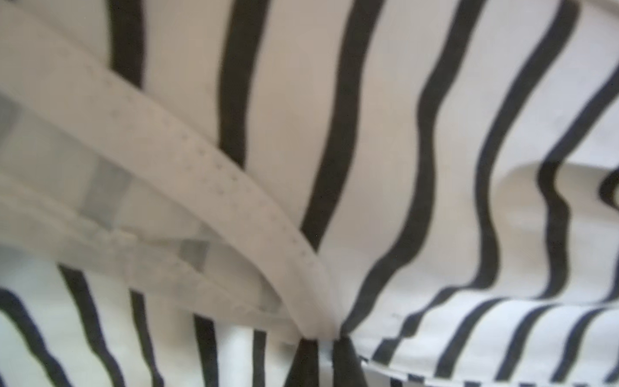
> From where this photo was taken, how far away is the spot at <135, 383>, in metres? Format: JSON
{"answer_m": 0.107}
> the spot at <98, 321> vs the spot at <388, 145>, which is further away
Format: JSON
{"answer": "spot at <98, 321>"}
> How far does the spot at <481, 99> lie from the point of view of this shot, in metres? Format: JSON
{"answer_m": 0.064}
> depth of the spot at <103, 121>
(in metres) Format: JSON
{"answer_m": 0.065}
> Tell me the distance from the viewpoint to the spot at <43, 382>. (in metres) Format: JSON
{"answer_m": 0.101}
